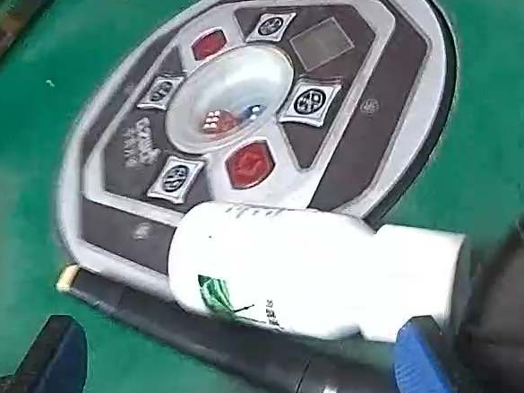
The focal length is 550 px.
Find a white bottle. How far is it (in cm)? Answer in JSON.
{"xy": [308, 283], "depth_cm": 13.1}
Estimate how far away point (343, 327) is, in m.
0.128
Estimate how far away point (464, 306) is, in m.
0.120
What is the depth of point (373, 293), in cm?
12.2
